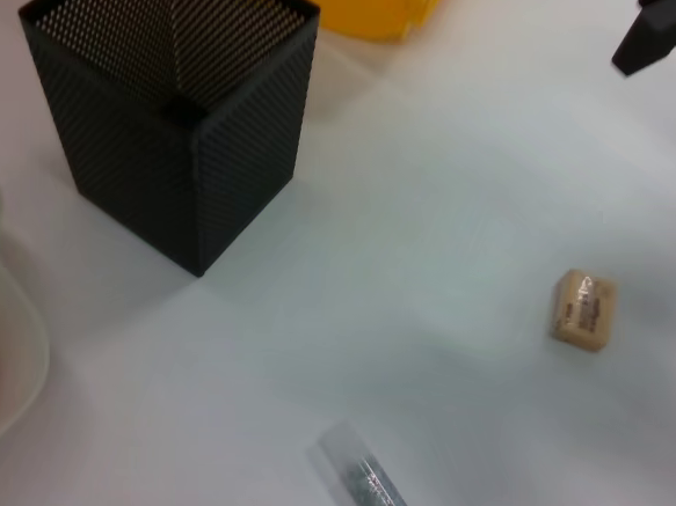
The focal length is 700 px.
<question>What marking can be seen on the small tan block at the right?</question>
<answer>Dark printed lettering</answer>
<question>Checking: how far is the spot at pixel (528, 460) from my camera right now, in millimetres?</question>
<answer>290</answer>
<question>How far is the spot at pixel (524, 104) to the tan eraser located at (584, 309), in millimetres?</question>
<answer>123</answer>
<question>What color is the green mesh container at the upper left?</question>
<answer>Black</answer>
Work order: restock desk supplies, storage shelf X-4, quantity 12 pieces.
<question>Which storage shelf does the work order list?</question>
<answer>The work order lists storage shelf X-4.</answer>
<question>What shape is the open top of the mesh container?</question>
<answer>Square</answer>
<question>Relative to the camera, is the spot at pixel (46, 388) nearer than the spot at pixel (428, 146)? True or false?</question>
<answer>True.</answer>
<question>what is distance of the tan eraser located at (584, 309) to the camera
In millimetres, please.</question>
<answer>320</answer>
